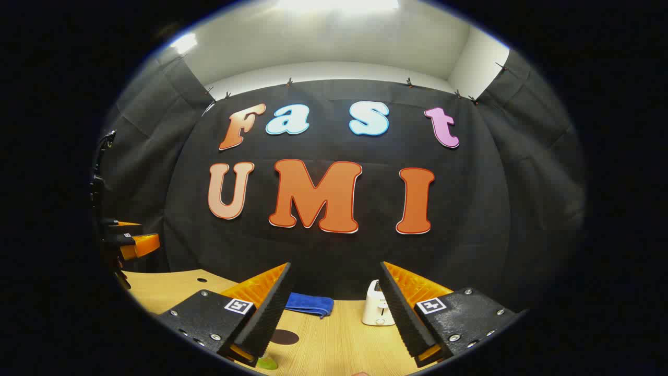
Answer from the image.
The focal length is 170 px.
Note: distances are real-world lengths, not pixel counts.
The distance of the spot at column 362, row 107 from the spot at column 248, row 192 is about 72 cm.
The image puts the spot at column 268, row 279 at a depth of 11 cm.
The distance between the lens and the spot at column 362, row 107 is 75 cm.
